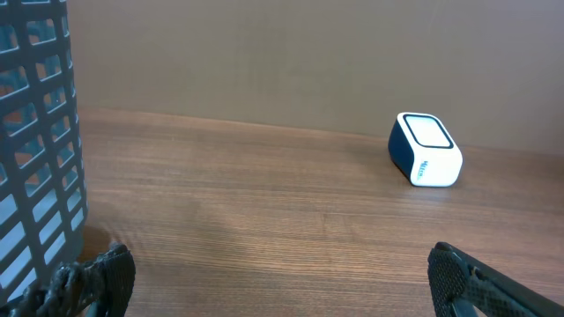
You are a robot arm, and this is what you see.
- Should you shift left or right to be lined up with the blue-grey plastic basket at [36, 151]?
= left
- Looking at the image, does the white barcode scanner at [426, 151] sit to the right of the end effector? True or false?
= True.
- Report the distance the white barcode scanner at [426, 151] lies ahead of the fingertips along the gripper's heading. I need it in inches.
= 13.6
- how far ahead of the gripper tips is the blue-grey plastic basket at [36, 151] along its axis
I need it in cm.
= 10.3
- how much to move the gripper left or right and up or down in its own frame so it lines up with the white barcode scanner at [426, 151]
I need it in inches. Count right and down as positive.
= (9.0, 4.6)
